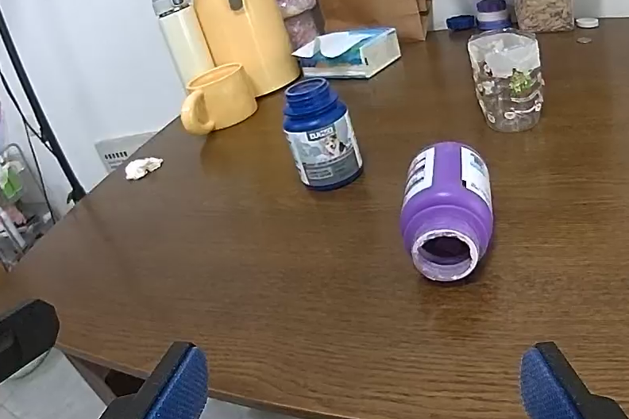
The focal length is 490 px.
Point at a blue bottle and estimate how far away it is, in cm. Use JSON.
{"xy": [325, 153], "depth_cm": 44.0}
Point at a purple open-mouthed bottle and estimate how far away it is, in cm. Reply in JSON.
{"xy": [449, 221], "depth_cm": 29.2}
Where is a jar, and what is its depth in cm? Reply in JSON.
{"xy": [501, 56], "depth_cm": 42.2}
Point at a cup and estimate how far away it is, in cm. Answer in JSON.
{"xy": [219, 99], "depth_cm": 67.2}
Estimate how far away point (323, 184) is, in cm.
45.9
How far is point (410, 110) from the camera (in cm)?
57.8
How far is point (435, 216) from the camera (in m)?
0.30
